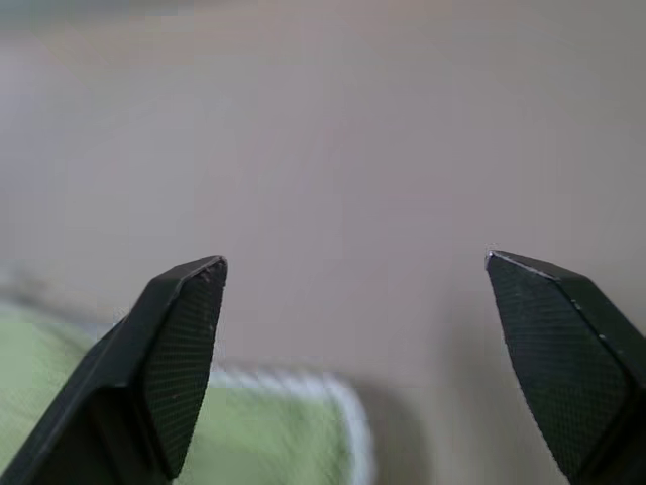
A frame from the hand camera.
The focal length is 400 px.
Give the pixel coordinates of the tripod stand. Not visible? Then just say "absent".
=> absent
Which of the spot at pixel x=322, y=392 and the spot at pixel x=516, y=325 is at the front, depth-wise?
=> The spot at pixel x=516, y=325
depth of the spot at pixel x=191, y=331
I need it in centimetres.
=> Approx. 7.6cm
